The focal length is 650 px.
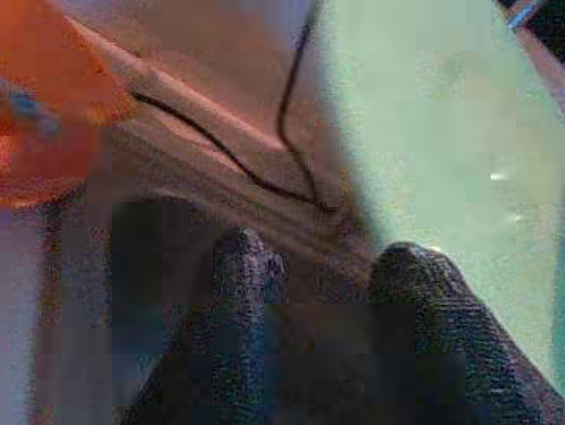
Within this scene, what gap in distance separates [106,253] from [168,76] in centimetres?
22.9

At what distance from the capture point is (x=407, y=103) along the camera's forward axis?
200 millimetres

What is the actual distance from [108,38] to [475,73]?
316 mm

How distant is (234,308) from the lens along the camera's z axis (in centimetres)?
7.5

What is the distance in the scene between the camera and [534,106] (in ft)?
0.896

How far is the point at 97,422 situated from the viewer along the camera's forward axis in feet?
0.714

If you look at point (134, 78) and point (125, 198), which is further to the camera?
point (134, 78)

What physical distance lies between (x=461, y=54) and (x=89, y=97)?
0.621 feet

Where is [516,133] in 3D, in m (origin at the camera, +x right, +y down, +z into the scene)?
(0.093, -0.031, 0.255)

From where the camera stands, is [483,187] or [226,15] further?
[226,15]

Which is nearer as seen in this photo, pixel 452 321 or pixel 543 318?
pixel 452 321

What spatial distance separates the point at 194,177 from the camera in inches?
18.38

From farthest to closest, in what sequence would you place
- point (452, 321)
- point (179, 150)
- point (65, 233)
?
point (179, 150) → point (65, 233) → point (452, 321)

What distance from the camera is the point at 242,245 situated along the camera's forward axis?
8.7 centimetres

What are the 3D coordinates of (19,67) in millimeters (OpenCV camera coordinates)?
(-141, -77, 337)

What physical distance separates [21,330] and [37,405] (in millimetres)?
35

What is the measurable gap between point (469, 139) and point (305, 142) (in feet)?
1.068

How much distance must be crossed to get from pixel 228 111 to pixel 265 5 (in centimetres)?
9.0

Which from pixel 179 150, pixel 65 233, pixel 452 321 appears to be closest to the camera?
pixel 452 321

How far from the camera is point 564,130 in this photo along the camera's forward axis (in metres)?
0.287

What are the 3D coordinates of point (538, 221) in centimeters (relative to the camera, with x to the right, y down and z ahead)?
(9.8, 0.4, 24.5)

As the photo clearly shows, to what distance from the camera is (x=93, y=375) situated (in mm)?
237

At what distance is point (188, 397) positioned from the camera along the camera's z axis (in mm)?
67
